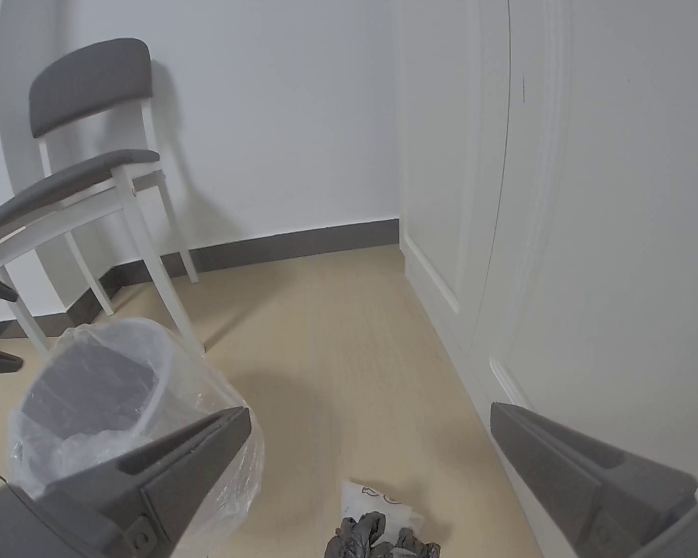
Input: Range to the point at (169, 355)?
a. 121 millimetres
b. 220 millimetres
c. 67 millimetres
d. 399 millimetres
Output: b. 220 millimetres
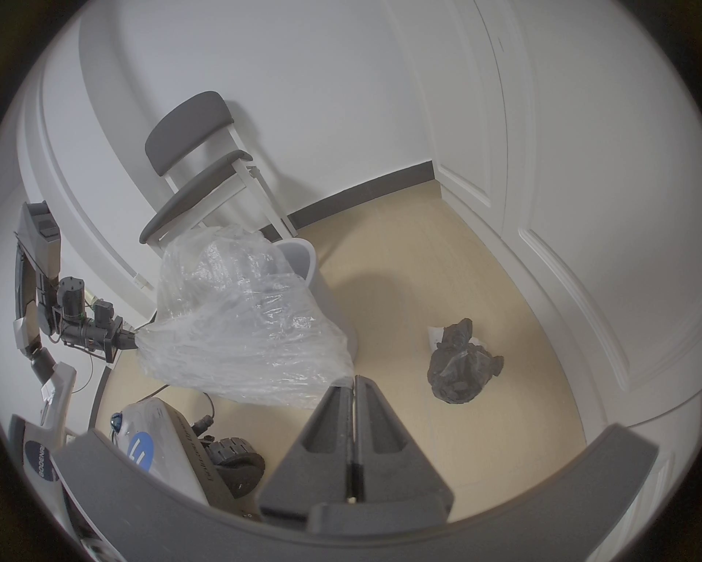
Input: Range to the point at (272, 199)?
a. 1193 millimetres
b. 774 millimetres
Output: b. 774 millimetres
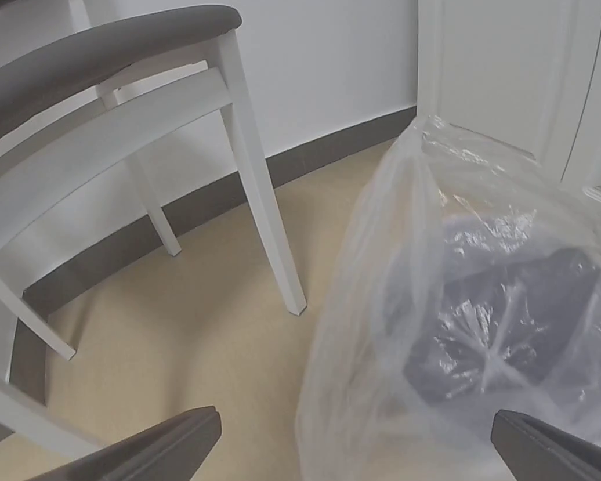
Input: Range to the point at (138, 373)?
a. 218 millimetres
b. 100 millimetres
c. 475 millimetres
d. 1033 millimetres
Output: c. 475 millimetres
